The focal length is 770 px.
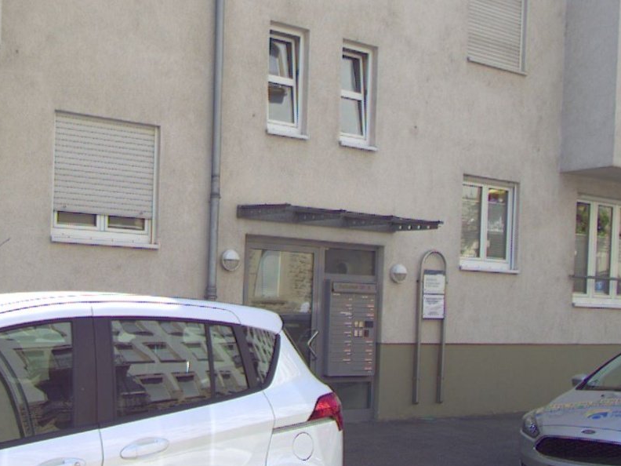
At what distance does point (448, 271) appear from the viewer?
11296 millimetres

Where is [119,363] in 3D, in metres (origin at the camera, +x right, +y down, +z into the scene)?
(-1.03, 0.67, 4.05)

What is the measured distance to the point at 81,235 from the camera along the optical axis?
25.4 feet

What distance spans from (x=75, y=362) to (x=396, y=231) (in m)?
7.93

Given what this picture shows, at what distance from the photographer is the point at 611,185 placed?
13.9m

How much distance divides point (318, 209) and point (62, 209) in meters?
2.97

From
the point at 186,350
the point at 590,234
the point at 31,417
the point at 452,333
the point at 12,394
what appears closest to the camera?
the point at 31,417

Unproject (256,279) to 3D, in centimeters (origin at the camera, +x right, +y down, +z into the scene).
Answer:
(-83, 66, 1163)

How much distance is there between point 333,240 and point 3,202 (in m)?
4.37

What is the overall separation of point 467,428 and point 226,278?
3.54m

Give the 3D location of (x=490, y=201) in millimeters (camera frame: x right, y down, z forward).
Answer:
(2514, -411, 12191)

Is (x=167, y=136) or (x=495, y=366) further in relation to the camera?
(x=495, y=366)

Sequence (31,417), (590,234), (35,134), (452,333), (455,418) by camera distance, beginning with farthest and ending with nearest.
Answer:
(590,234) > (452,333) > (455,418) > (35,134) > (31,417)

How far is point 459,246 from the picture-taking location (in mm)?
11722

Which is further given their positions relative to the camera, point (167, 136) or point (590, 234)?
point (590, 234)

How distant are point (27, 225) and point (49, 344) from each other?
14.9ft

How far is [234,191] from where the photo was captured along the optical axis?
894 centimetres

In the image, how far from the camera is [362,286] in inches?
404

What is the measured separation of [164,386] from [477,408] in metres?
8.27

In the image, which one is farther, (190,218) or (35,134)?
(190,218)

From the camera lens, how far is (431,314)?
1103 centimetres

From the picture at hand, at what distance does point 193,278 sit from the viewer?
337 inches

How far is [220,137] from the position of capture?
350 inches
